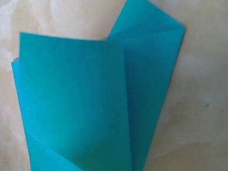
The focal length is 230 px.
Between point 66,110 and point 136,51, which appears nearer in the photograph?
point 136,51

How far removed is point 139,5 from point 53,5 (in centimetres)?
3.5

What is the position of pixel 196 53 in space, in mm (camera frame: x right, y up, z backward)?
(20, 8, -59)

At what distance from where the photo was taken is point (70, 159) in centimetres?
9.0

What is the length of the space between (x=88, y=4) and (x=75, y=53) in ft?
0.053

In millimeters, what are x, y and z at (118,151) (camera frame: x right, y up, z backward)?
(2, -22, -77)

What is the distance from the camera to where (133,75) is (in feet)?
0.224

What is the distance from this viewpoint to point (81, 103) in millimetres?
83

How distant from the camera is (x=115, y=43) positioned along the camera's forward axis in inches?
2.70

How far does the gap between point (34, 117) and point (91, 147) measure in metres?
0.033

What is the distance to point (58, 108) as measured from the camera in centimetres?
9.1

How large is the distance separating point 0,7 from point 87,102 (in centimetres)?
6.2

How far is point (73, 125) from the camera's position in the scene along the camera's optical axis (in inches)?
3.44

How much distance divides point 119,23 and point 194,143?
3.9cm

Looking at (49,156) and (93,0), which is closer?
(93,0)

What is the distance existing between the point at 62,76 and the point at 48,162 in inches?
1.68

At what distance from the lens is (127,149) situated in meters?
0.075

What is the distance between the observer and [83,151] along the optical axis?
8.6 cm

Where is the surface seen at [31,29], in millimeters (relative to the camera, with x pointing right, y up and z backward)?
(-33, 23, -93)

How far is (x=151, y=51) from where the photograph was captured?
64mm

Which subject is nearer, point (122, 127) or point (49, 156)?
point (122, 127)
